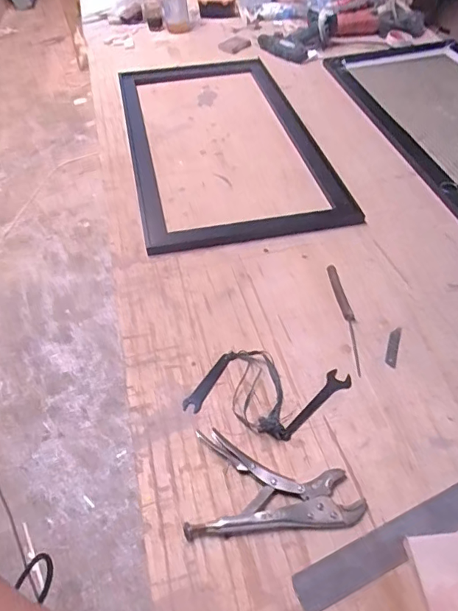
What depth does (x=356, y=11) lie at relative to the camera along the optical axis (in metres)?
1.481

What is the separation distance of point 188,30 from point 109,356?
1148 millimetres

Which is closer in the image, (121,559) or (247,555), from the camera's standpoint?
(247,555)

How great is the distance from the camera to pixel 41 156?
2.372m

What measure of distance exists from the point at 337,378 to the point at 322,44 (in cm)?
113.0

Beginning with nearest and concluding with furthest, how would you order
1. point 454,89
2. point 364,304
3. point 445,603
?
1. point 445,603
2. point 364,304
3. point 454,89

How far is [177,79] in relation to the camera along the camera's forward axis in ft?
4.372

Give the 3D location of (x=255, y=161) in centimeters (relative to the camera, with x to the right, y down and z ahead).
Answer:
(6.4, -34.2, 109.5)

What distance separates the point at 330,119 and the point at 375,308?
638mm

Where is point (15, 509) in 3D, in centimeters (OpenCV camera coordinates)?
(-60.8, 58.3, 131.5)

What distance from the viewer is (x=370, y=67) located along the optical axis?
4.415ft

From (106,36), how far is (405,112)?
0.989 m

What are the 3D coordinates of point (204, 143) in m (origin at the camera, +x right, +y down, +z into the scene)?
(-0.061, -0.403, 1.144)

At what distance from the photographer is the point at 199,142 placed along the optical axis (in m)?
1.147

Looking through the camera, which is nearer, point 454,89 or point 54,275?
point 454,89

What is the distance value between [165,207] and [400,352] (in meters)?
0.538

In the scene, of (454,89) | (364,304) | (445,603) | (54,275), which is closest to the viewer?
(445,603)

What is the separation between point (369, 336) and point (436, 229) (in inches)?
12.60

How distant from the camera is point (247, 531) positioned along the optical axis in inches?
22.22

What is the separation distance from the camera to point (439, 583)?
1.721 ft

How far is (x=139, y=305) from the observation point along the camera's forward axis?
2.634ft

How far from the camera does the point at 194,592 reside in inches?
20.65
